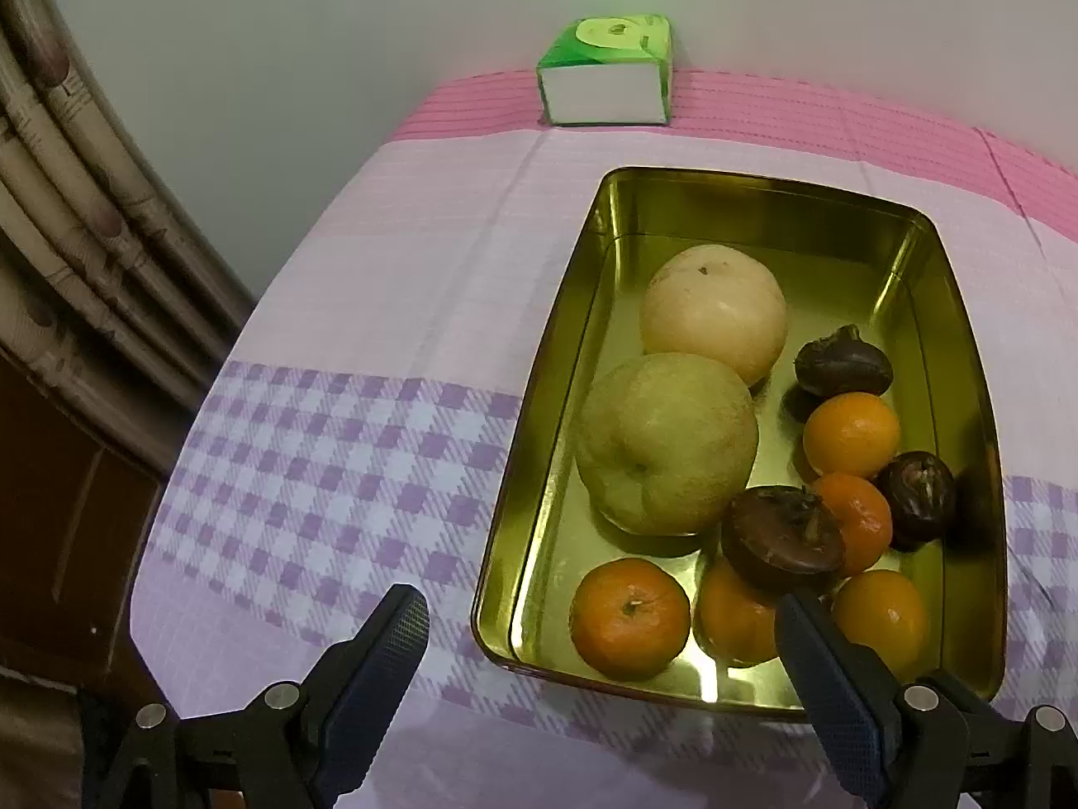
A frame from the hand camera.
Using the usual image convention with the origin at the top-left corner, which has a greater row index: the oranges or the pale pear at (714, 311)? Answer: the oranges
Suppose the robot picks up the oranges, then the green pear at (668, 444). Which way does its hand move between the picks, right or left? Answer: left
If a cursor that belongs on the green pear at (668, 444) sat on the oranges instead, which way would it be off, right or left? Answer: right
